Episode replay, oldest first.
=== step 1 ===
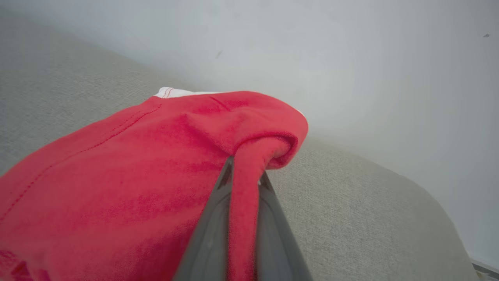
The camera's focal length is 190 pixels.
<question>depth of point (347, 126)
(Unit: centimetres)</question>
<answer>41.2 centimeters</answer>
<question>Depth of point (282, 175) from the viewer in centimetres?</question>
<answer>19.3 centimeters</answer>
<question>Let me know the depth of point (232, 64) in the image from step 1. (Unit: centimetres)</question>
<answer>38.5 centimeters</answer>
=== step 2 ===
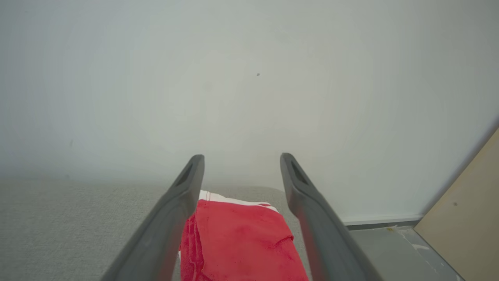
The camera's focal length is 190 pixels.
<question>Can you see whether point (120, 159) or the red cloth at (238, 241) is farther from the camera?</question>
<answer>Point (120, 159)</answer>
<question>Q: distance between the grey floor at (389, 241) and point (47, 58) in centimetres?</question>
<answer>114.2 centimeters</answer>
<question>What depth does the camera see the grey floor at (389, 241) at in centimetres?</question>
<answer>74.5 centimeters</answer>
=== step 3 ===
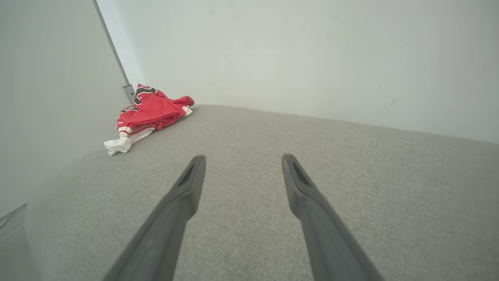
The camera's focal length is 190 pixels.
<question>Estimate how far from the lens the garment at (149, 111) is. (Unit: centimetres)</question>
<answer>45.1 centimeters</answer>
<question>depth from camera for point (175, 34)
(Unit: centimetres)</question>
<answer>72.9 centimeters</answer>
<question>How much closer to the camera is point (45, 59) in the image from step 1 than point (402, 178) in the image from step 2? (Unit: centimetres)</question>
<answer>43.9 centimeters</answer>
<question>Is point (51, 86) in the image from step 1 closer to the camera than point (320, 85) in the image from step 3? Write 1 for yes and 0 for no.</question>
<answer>1</answer>
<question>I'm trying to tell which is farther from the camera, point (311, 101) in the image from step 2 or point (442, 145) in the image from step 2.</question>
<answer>Point (442, 145) in the image from step 2</answer>
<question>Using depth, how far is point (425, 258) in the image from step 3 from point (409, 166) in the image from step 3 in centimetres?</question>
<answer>12.1 centimeters</answer>
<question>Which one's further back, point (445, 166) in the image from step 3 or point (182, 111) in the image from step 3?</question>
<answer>Point (182, 111) in the image from step 3</answer>
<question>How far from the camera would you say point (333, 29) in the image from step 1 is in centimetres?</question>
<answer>30.6 centimeters</answer>
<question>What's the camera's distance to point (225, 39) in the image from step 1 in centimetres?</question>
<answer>35.7 centimeters</answer>
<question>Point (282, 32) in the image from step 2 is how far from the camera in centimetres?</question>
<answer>37.1 centimeters</answer>
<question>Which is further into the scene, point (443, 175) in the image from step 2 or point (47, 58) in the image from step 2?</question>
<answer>Point (443, 175) in the image from step 2</answer>
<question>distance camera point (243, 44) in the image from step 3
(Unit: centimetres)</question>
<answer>60.0 centimeters</answer>
